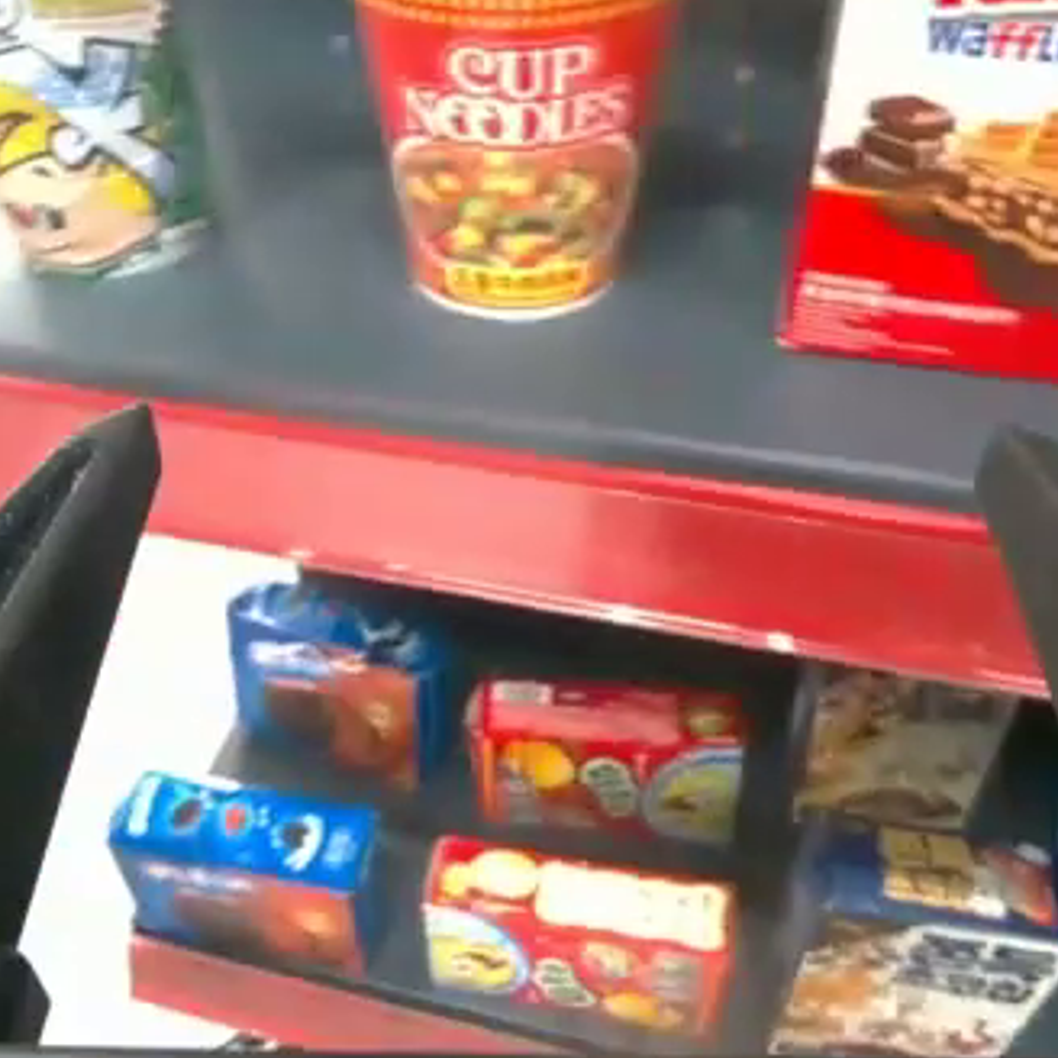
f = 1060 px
<question>Is the red noodle cup the wrong answer to 'which is more to the right in this image, the red noodle cup or the red shelf lip?'</question>
<answer>Yes.</answer>
<question>If someone meant to list the red shelf lip and the red noodle cup from left to right but mistakenly went right to left, which would they name first, the red shelf lip or the red noodle cup?</question>
<answer>The red shelf lip.</answer>
